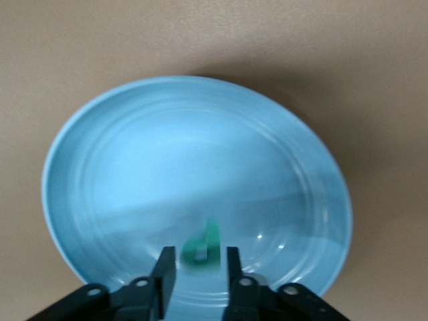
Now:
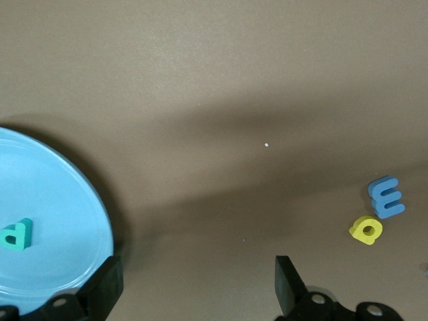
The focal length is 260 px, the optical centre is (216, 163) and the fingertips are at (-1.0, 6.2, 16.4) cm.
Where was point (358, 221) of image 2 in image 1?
out of view
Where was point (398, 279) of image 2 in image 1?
out of view
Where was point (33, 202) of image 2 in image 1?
[224, 192]
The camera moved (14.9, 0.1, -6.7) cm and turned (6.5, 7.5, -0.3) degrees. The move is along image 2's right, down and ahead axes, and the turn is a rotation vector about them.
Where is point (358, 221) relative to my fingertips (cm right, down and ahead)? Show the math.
Same point in image 1: out of view, so can't triangulate
Estimated depth ≈ 24.0 cm
Right of the camera ≈ 13.3 cm
Down from the camera ≈ 5.4 cm
Offset = (right, down, depth) − fingertips = (13.3, 5.4, 24.0) − (-1.0, 6.2, 16.4) = (14.3, -0.8, 7.6) cm
Between the fingers? no
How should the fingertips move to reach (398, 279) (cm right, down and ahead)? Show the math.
Same point in image 1: out of view, so can't triangulate
Estimated depth ≈ 26.2 cm
Right of the camera ≈ 18.6 cm
Down from the camera ≈ 11.9 cm
Offset = (right, down, depth) − fingertips = (18.6, 11.9, 26.2) − (-1.0, 6.2, 16.4) = (19.6, 5.7, 9.8) cm
Between the fingers? no
